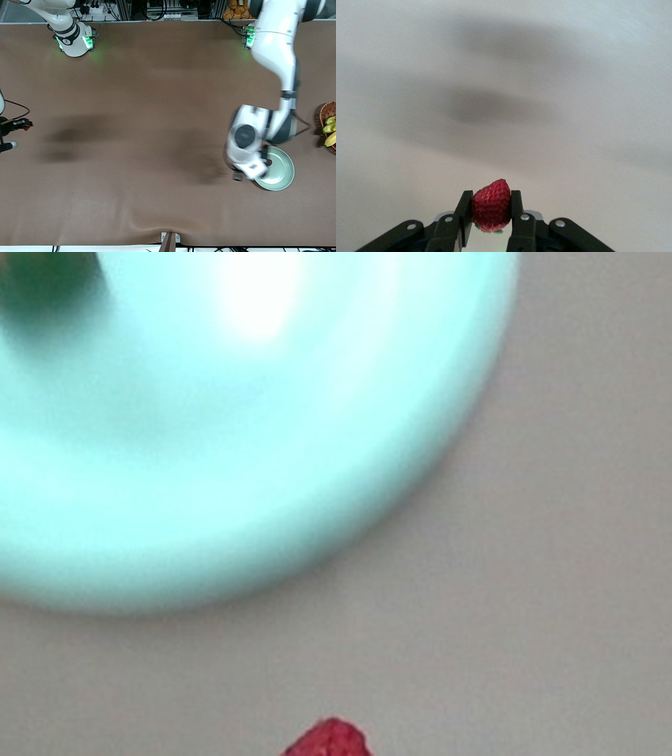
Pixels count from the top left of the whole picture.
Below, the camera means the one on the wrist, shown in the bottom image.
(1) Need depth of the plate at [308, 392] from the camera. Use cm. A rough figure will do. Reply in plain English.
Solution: In this image, the depth of the plate at [308, 392] is roughly 24 cm.
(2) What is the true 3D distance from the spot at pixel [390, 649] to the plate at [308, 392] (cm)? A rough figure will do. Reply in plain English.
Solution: The spot at pixel [390, 649] and the plate at [308, 392] are 7 cm apart.
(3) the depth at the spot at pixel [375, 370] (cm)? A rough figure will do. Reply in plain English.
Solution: The spot at pixel [375, 370] lies at roughly 24 cm from the camera.
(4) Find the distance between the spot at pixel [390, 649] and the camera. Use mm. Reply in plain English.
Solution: The range from the camera to the spot at pixel [390, 649] is 248 mm.
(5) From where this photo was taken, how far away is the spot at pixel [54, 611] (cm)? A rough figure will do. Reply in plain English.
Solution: In this image, the depth of the spot at pixel [54, 611] is roughly 25 cm.
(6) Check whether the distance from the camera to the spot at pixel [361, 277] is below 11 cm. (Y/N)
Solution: N
